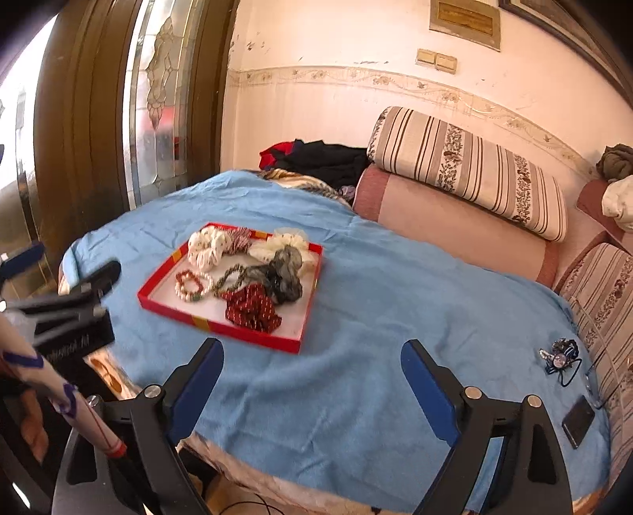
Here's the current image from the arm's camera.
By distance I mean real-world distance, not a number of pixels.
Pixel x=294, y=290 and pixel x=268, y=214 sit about 14 inches from each other.
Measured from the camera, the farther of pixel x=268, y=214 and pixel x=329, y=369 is pixel x=268, y=214.
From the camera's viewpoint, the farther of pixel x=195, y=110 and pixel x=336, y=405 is pixel x=195, y=110.
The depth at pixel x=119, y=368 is 9 inches.
